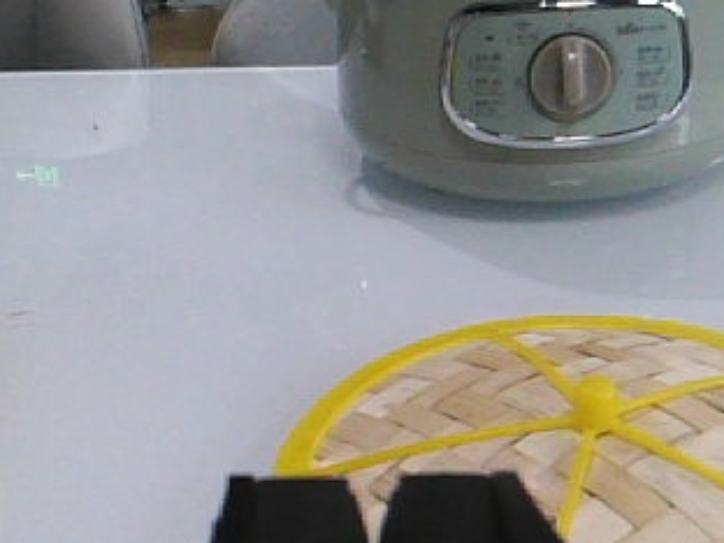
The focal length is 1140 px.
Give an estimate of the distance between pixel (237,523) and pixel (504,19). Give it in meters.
Approximately 0.469 meters.
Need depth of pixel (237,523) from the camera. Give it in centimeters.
Roughly 10.8 centimeters.
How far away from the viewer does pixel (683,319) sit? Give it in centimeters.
That's 51.0 centimeters.
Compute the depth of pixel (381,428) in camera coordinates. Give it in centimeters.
The camera is 40.1 centimeters from pixel (381,428).
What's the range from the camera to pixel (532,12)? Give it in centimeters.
The camera is 54.3 centimeters from pixel (532,12).
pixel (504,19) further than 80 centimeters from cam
Nope.
